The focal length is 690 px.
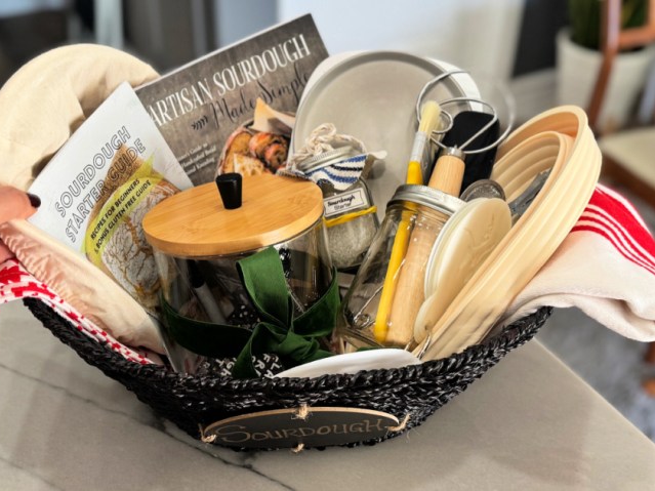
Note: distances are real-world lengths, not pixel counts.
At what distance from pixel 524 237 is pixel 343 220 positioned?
0.17m

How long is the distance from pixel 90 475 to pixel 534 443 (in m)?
0.36

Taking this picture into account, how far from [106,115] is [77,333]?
0.19 metres

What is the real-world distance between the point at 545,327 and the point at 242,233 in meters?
1.38

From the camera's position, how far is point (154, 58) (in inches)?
108

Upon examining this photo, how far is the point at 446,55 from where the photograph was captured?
234cm

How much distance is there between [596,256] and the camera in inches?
18.9

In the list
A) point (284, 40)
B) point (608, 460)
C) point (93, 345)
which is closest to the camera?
point (93, 345)

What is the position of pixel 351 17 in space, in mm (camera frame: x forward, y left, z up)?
(2058, -69, 672)

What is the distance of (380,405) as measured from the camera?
49 centimetres

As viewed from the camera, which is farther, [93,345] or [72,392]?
[72,392]

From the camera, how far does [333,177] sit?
1.91 feet

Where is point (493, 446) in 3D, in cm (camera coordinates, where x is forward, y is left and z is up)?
(57, -13, -16)

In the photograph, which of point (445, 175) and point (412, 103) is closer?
point (445, 175)

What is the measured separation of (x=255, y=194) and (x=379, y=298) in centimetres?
13

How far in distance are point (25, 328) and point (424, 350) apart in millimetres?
426

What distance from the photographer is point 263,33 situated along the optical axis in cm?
67

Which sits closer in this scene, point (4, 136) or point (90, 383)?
point (4, 136)

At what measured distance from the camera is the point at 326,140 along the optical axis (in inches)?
23.5

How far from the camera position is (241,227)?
0.49 metres

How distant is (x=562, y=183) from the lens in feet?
1.56

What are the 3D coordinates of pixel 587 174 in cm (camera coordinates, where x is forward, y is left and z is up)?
(49, -18, 5)

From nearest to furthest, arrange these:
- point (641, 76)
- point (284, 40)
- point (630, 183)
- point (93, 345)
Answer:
1. point (93, 345)
2. point (284, 40)
3. point (630, 183)
4. point (641, 76)
